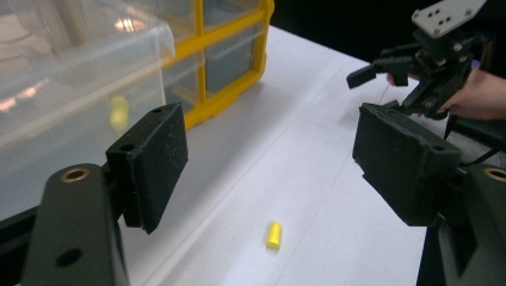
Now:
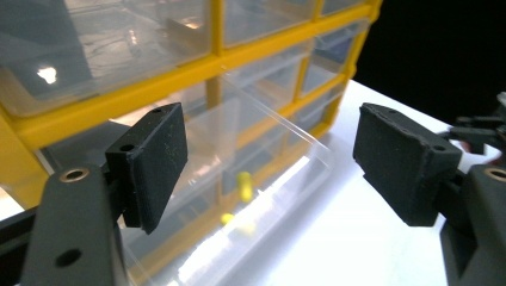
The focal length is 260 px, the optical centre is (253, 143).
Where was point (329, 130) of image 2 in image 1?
[261, 79]
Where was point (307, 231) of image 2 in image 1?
[232, 178]
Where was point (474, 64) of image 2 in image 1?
[408, 14]
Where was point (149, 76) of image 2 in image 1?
out of view
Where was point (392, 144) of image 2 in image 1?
on the gripper
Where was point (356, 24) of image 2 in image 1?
out of view
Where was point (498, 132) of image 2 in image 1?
[415, 57]
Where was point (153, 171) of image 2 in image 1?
on the gripper
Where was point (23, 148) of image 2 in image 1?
out of view
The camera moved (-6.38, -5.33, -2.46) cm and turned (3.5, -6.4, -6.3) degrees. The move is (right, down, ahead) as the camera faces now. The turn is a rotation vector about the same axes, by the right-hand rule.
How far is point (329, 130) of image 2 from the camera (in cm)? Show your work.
Same point in image 1: (261, 79)
Lens distortion: small
With the camera's turn undone = (261, 79) rotated by (-3.5, 6.4, 6.3) degrees = (296, 98)
Disparity in x = 296 - 329 = -33 px
Pixels from centre = 296 - 253 = 43 px
Depth = (focal length × move right - pixels from centre × move ahead) / disparity = (260 × (-6.38) - 43 × (-2.46)) / (-33) = (-1658.8 - (-105.78)) / (-33) = -1553.02 / (-33) = 47.1 cm
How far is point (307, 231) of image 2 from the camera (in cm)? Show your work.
Same point in image 1: (232, 178)
Lens distortion: small
With the camera's turn undone = (232, 178) rotated by (-3.5, 6.4, 6.3) degrees = (256, 193)
Disparity in x = 256 - 307 = -51 px
Pixels from centre = 256 - 253 = 3 px
Depth = (focal length × move right - pixels from centre × move ahead) / disparity = (260 × (-6.38) - 3 × (-2.46)) / (-51) = (-1658.8 - (-7.38)) / (-51) = -1651.42 / (-51) = 32.4 cm
